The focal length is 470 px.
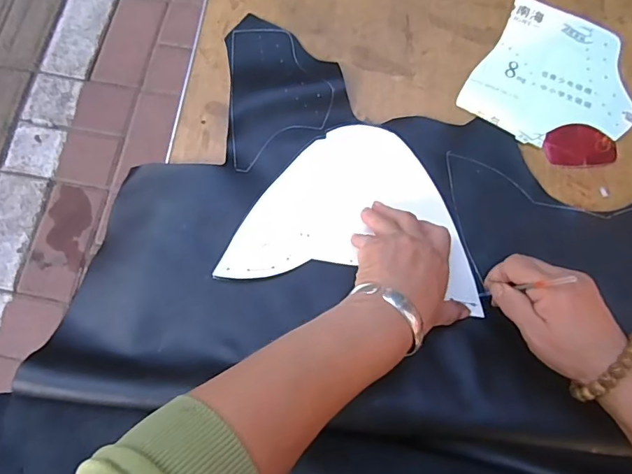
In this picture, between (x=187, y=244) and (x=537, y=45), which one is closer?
(x=187, y=244)

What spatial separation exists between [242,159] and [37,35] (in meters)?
1.027

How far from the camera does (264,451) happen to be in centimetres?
23.9

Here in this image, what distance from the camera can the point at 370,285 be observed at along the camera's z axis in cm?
34.9

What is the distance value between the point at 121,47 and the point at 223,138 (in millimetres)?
857

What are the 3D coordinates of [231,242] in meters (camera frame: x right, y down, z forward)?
(-0.079, 0.005, 0.431)

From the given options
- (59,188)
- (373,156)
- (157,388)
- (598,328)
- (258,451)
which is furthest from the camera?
(59,188)

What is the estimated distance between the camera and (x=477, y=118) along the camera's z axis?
0.474 metres

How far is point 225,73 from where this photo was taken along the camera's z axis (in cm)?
48.5

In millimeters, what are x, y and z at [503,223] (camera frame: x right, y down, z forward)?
(177, -13, 450)

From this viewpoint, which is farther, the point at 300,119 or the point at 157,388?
the point at 300,119

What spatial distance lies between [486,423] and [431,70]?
340 millimetres

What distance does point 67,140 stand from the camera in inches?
42.24

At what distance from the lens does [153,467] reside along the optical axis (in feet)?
0.691

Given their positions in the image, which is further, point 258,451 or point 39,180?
point 39,180

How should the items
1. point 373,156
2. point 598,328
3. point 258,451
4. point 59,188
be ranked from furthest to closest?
point 59,188 → point 373,156 → point 598,328 → point 258,451

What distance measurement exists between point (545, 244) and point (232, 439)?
1.139 ft

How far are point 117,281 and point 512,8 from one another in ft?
1.633

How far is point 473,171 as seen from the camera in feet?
1.499

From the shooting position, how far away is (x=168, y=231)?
444 millimetres

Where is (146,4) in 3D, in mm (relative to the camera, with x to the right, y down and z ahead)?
(-434, -594, 1176)

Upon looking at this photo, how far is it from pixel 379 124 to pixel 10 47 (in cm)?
112.5

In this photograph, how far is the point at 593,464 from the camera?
0.419 m
